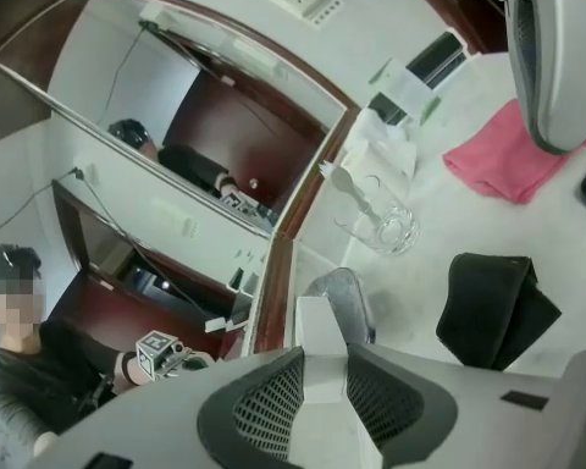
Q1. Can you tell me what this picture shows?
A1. It shows a pale countertop with a clear glass, folded cloths and a metal dish, seen past parts of a gripper, with a mirror reflecting a person in dark clothes holding a device.

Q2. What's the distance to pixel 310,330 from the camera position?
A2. Approximately 116 millimeters

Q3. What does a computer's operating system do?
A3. It manages the computer's hardware and lets other programs run on it.

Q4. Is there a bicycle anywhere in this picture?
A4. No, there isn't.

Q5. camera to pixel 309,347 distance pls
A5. Approximately 102 millimeters

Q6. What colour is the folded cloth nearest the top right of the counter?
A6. That cloth is pink.

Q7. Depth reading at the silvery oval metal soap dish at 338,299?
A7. Approximately 151 millimeters

